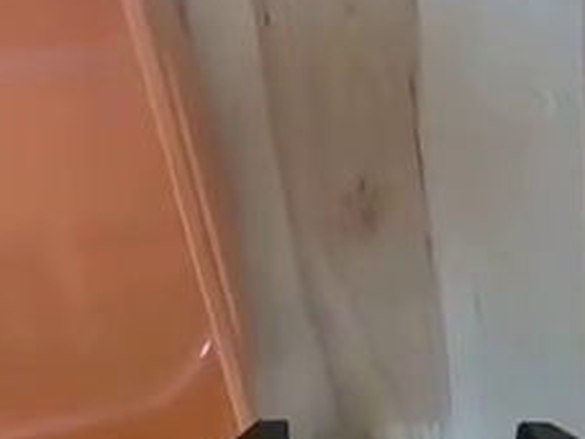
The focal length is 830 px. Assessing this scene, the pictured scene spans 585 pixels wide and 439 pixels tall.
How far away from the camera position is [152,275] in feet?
0.79

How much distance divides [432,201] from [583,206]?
0.04 metres

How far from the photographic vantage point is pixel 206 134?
0.23 m

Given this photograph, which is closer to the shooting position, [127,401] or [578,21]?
[578,21]

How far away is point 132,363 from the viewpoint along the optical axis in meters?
0.24

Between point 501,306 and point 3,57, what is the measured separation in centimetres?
15.4

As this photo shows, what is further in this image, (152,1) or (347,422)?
(347,422)

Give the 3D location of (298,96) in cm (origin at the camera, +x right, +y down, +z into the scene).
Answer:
(0.2, -3.3, 23.1)

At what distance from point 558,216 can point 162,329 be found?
118mm

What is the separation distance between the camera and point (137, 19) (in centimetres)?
22.8

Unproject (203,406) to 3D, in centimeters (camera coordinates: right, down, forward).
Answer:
(-2.6, 5.5, 24.1)

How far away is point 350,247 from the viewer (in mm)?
239

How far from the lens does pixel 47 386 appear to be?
24.6 centimetres

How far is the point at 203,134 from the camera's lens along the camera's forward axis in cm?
23.4

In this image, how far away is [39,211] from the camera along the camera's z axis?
0.782 feet

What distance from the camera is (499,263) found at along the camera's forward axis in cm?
23.8

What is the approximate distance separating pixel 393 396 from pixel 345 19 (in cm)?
11.0

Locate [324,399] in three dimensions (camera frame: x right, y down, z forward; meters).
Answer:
(0.010, 0.055, 0.250)

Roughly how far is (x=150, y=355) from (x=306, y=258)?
5.4 centimetres

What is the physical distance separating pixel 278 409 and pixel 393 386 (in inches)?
1.42
